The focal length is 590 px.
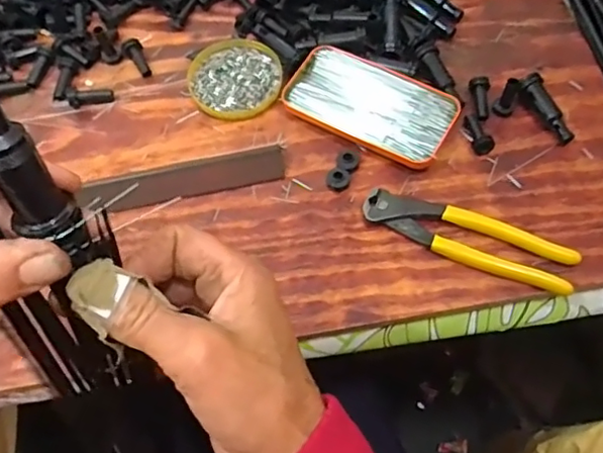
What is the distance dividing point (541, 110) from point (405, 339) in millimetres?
232

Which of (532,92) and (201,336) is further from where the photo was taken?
(532,92)

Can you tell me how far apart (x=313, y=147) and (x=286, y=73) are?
0.255ft

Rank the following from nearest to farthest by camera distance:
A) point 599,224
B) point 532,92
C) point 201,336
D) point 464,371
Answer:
point 201,336, point 599,224, point 532,92, point 464,371

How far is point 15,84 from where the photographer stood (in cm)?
55.9

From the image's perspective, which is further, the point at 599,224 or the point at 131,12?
the point at 131,12

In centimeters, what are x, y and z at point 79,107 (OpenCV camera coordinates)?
(-20.1, -10.8, 54.7)

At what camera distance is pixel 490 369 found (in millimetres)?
1131

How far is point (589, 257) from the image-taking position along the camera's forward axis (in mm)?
447

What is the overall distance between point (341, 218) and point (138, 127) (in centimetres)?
20.3

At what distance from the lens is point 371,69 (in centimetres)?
53.1

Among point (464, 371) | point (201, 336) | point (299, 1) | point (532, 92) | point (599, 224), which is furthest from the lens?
point (464, 371)

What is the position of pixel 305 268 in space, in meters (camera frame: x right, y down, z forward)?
(0.003, 0.033, 0.459)

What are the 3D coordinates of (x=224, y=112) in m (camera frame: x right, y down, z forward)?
(-0.068, -0.102, 0.534)

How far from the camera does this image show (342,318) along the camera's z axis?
0.440 meters

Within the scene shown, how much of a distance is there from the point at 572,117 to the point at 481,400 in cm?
75.6

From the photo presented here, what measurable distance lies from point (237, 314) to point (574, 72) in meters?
0.431

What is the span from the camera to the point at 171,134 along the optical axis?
52.9cm

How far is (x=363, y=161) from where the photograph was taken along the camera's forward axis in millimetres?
503

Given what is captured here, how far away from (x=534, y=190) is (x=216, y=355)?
34.3cm

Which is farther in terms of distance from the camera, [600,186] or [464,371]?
[464,371]

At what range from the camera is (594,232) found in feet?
1.504

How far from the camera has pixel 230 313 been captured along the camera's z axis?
10.12 inches
